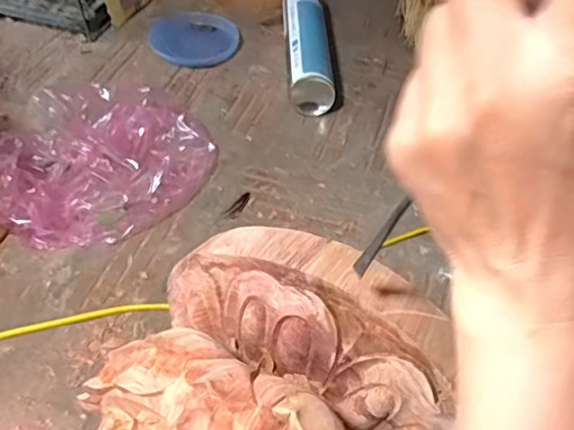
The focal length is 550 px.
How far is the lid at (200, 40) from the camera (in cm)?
85.5
